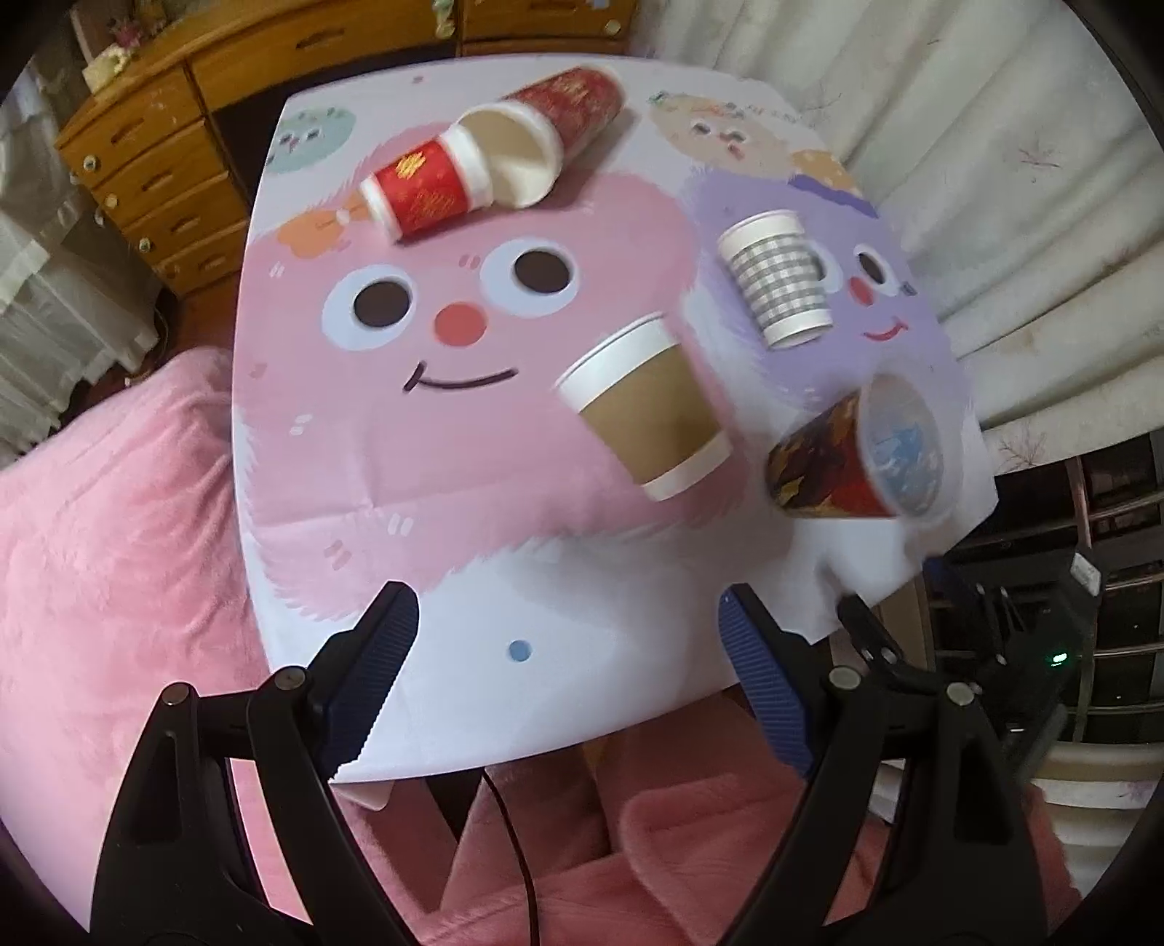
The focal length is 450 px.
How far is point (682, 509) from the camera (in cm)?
27.8
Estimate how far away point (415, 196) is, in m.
0.250
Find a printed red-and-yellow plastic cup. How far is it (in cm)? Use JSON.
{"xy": [442, 179], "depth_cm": 25.0}
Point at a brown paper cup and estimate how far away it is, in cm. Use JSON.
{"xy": [636, 392], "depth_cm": 22.4}
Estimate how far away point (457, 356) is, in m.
0.278
